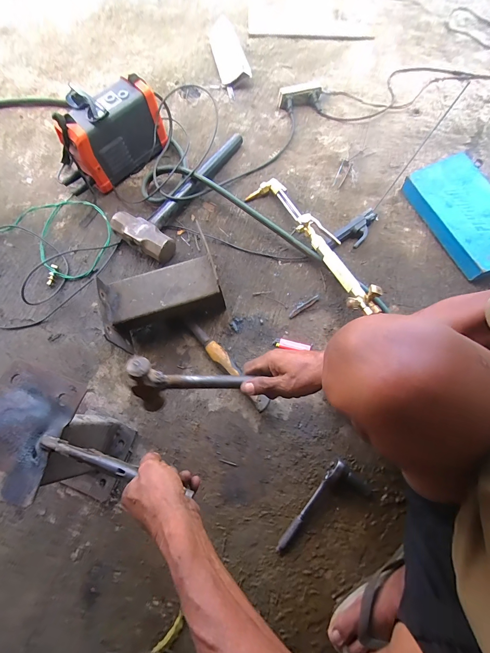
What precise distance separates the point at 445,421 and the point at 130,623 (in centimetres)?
63.5

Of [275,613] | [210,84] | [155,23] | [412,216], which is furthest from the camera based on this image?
[155,23]

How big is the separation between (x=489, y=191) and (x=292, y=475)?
29.81 inches

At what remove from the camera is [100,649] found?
1.642ft

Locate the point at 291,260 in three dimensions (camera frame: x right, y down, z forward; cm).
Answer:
(11.0, -15.9, 70.1)

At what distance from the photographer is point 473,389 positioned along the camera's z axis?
0.213 m

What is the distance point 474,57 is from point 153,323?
1303mm

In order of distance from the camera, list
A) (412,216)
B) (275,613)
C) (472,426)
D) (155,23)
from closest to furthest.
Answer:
(472,426)
(275,613)
(412,216)
(155,23)

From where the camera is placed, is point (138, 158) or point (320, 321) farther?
point (138, 158)

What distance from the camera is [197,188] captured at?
76.4 cm

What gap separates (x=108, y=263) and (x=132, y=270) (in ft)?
0.197

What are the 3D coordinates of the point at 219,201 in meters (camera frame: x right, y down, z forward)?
(-0.067, -0.327, 0.767)

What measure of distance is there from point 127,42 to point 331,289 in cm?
110.1

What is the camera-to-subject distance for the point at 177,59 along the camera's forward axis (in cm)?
93.6

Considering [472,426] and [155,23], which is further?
[155,23]

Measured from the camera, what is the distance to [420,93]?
2.838 feet

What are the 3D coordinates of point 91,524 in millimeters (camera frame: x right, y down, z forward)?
(-292, 378, 559)

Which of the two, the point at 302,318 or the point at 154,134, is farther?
the point at 154,134

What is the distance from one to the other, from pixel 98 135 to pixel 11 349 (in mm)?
527

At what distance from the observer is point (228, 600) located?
0.862 feet

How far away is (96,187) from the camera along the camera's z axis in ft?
2.494

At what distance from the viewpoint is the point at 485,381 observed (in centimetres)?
22.0

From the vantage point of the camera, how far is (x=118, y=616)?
51.3 centimetres
